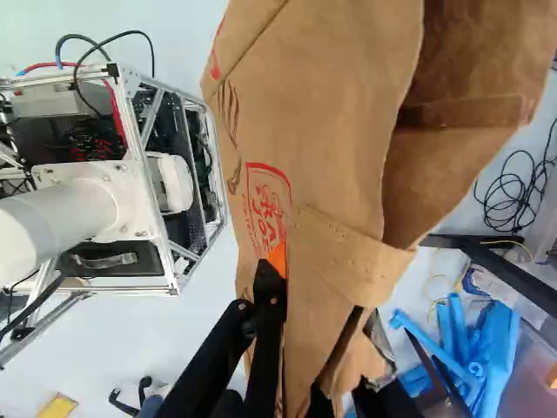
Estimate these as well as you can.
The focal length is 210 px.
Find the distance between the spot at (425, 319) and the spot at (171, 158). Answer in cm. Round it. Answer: It comes to 162 centimetres.
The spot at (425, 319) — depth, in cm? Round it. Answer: Estimated at 132 centimetres.
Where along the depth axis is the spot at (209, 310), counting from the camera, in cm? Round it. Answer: The camera is 132 centimetres from the spot at (209, 310).
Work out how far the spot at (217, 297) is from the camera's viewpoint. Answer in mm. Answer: Approximately 1278 millimetres.
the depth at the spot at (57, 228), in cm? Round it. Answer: Somewhere near 34 centimetres.
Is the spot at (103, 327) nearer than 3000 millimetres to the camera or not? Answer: Yes.
